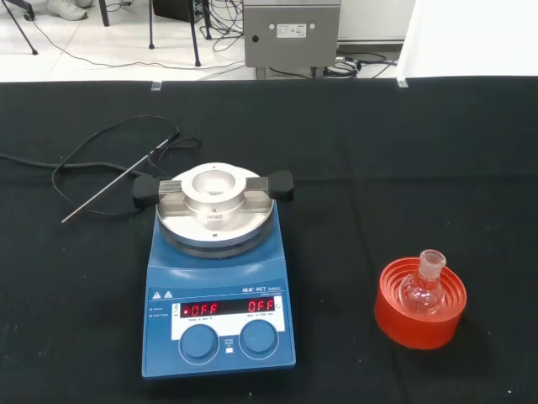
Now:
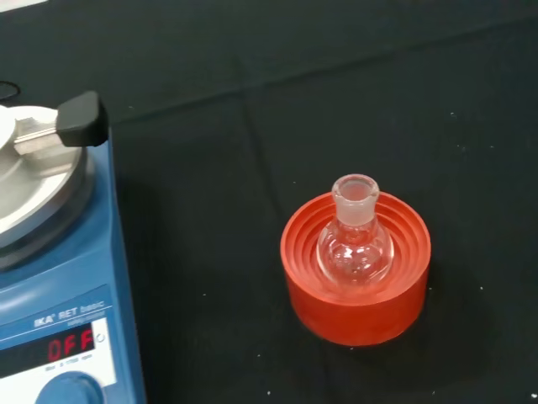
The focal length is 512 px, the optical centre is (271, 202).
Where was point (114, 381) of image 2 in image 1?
[284, 330]
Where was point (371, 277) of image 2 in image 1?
[428, 310]
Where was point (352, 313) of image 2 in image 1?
[417, 325]
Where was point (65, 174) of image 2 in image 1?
[266, 213]
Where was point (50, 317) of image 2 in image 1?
[251, 289]
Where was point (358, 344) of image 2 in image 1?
[413, 347]
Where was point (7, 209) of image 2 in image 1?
[236, 226]
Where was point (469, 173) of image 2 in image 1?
[492, 267]
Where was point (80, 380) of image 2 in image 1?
[267, 324]
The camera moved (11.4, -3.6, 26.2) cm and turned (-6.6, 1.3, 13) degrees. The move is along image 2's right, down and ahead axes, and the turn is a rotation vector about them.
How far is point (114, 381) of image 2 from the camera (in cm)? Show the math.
Match in image 1: (284, 330)
Lens distortion: small
With the camera's turn undone = (284, 330) rotated by (6.6, -1.3, -13) degrees = (294, 265)
Parallax in x = 294 - 114 = 180 px
Pixels from centre = 294 - 271 = 23 px
Depth = (focal length · move right - pixels from centre · move ahead) / parallax = (512 · 11.4 - 23 · 26.2) / 180 = (5836.8 - 602.6) / 180 = 5234.2 / 180 = 29.1 cm
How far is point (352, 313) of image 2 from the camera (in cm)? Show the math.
Match in image 1: (417, 325)
Lens distortion: small
With the camera's turn undone = (417, 325) rotated by (6.6, -1.3, -13) degrees = (419, 230)
Parallax in y = 230 - 313 = -83 px
Pixels from centre = 230 - 202 = 28 px
Depth = (focal length · move down - pixels from centre · move ahead) / parallax = (512 · (-3.6) - 28 · 26.2) / (-83) = (-1843.2 - 733.6) / (-83) = -2576.8 / (-83) = 31.0 cm
